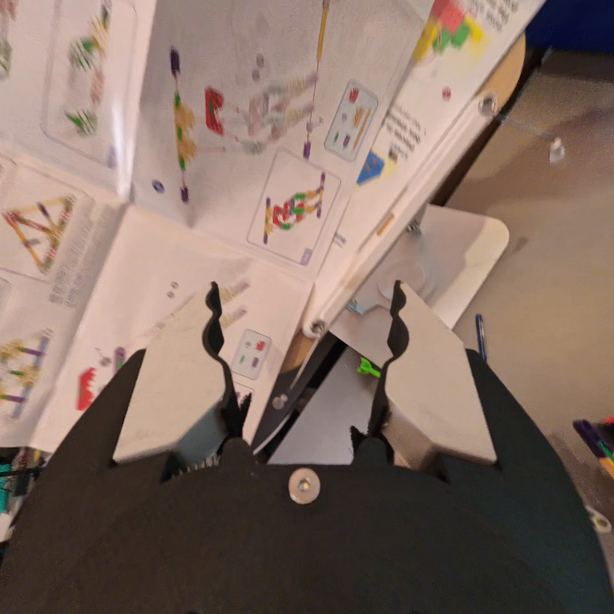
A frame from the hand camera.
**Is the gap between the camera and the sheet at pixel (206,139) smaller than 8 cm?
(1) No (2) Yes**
(1)

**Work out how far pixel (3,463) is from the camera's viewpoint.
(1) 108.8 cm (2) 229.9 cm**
(2)

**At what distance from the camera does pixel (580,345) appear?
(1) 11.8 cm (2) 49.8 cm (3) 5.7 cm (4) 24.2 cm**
(4)

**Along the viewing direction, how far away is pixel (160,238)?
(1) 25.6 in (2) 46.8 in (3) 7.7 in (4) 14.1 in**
(3)

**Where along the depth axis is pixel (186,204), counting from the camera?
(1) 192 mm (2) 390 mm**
(1)

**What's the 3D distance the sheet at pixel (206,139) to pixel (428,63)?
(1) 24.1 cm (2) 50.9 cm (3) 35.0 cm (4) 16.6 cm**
(4)

